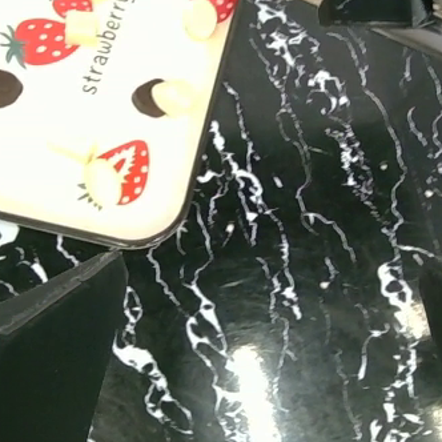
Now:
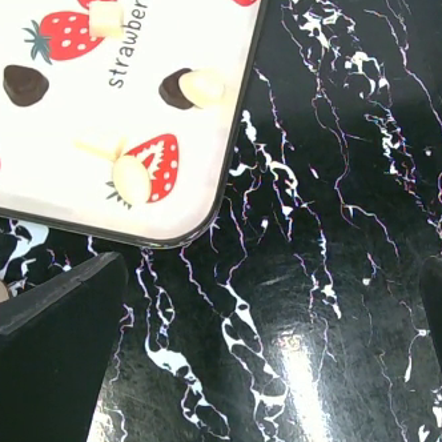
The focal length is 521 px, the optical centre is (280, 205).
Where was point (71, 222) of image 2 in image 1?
[41, 221]
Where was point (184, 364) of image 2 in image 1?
[149, 360]
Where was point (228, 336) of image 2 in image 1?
[192, 334]
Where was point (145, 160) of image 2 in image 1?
[117, 164]
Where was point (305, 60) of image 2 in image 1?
[271, 76]
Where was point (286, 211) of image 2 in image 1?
[251, 216]
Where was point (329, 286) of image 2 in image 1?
[289, 289]
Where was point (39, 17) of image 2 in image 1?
[15, 23]
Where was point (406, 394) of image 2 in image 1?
[360, 391]
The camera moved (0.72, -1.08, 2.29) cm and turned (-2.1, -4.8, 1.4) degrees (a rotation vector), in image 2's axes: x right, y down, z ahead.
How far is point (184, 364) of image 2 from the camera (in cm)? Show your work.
Same point in image 1: (149, 360)
Lens distortion: small
Without the rotation = (149, 360) rotated by (2.1, 4.8, -1.4) degrees = (199, 340)
Disparity in y = 340 − 364 = -24 px
Pixels from centre = 340 − 205 = 135 px
Depth = (focal length × move down − pixels from centre × move ahead) ÷ disparity = (521 × (-1.08) − 135 × 2.29) ÷ (-24) = (-562.68 − 309.15) ÷ (-24) = -871.83 ÷ (-24) = 36.3 cm
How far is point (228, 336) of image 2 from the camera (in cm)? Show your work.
Same point in image 1: (192, 334)
Lens distortion: small
Without the rotation = (192, 334) rotated by (2.1, 4.8, -1.4) degrees = (240, 314)
Disparity in y = 314 − 336 = -22 px
Pixels from centre = 314 − 205 = 109 px
Depth = (focal length × move down − pixels from centre × move ahead) ÷ disparity = (521 × (-1.08) − 109 × 2.29) ÷ (-22) = (-562.68 − 249.61) ÷ (-22) = -812.29 ÷ (-22) = 36.9 cm
